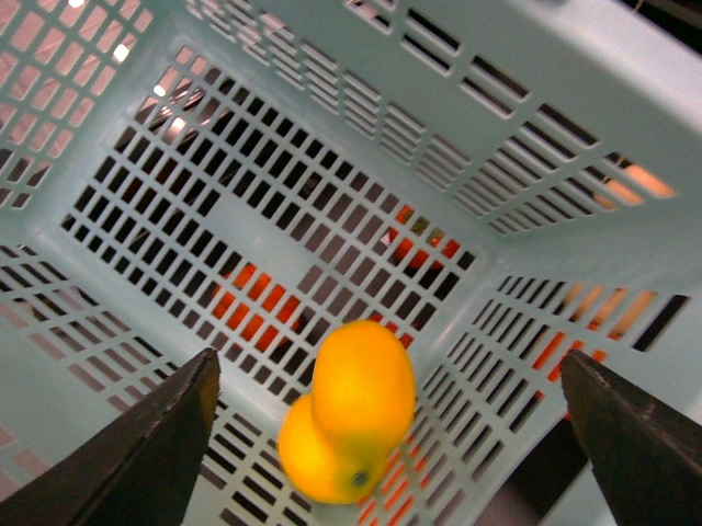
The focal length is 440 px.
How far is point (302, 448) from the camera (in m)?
0.255
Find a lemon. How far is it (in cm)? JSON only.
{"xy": [332, 477], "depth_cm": 24.7}
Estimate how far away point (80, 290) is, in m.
0.322
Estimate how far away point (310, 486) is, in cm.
25.1
